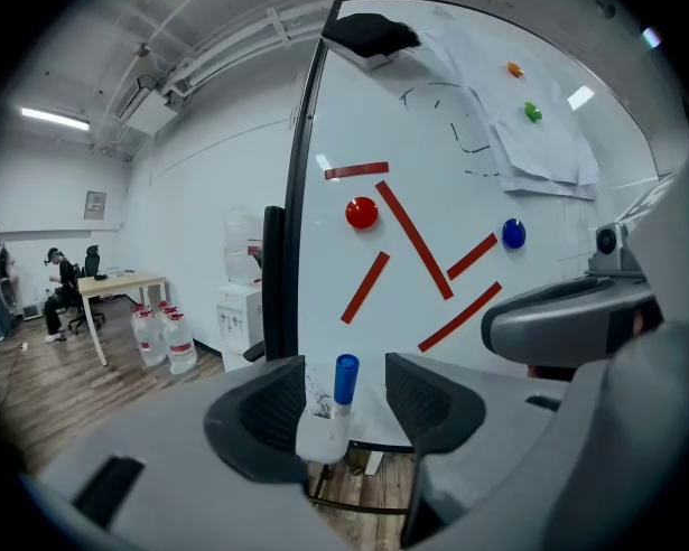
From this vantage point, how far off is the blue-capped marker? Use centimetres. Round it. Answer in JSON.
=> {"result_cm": 11}
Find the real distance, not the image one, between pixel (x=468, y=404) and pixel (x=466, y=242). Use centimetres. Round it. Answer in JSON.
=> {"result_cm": 15}
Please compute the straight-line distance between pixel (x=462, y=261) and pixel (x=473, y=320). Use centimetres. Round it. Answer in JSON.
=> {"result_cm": 6}
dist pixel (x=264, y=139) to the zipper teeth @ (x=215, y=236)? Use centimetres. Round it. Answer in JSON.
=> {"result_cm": null}
